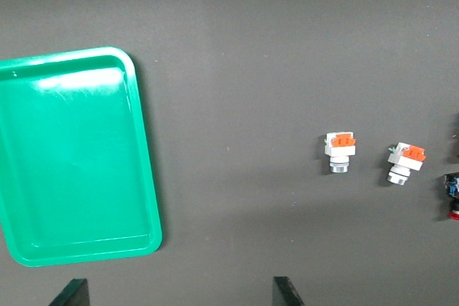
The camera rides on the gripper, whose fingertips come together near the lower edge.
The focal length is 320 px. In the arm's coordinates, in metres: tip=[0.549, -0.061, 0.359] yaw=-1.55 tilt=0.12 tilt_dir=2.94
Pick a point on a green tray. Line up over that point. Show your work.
Green tray: pixel (57, 121)
Spot straight below the gripper: (201, 172)
Gap right in the picture ≈ -0.230 m
Gap up in the picture ≈ 0.089 m
Picture right, in the arm's axes = (cos(yaw), sin(yaw)) = (cos(-1.55), sin(-1.55)) = (0.021, -1.000)
Picture up, in the arm's axes = (-sin(yaw), cos(yaw)) = (1.000, 0.021)
Move = gap right · picture right + gap up · picture up = -0.230 · (0.021, -1.000) + 0.089 · (1.000, 0.021) = (0.084, 0.232) m
Goal = tip + move = (0.549, -0.061) + (0.084, 0.232) = (0.633, 0.171) m
Length of the move = √(0.084² + 0.232²) = 0.247 m
Lined up before the move (within 0.02 m)? 0.247 ≥ 0.02, so no
